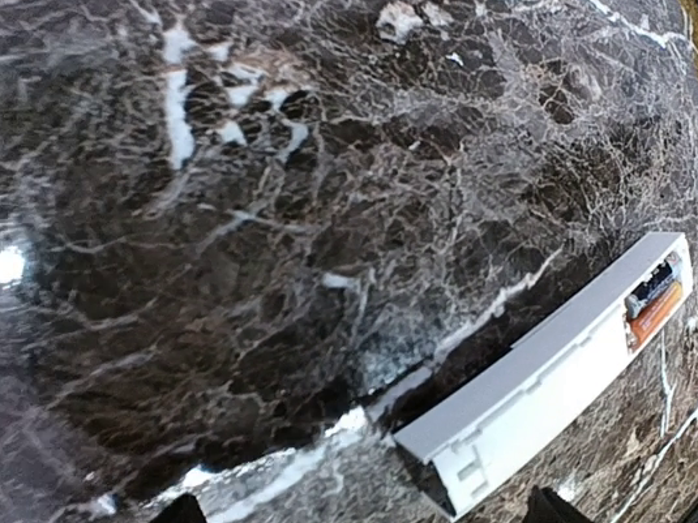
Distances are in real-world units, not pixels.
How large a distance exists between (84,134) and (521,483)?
7.52 inches

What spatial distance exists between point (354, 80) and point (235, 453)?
0.360ft

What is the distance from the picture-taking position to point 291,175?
0.116 meters

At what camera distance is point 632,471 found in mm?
190

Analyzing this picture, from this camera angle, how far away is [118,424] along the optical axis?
0.334 feet

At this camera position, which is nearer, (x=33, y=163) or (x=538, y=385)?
(x=33, y=163)

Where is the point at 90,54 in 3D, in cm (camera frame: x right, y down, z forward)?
(-6.6, -5.4, 9.4)

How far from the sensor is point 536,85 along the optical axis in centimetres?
14.6

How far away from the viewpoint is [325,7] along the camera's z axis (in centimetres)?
11.6

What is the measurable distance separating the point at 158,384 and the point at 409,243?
8.0 centimetres

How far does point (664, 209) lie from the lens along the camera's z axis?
18.3 centimetres

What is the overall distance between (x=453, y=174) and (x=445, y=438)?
78 mm

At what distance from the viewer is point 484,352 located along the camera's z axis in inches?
5.63

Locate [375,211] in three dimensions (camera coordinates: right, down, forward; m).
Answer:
(0.007, -0.014, 0.125)

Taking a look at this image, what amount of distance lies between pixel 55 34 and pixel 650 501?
35.5cm

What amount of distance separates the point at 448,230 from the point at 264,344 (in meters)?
0.064

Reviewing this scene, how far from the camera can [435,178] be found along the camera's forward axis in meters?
0.132

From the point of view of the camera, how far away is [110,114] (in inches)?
3.84

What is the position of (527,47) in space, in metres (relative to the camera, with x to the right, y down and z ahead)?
(0.065, -0.080, 0.144)

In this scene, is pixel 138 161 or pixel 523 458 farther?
pixel 523 458
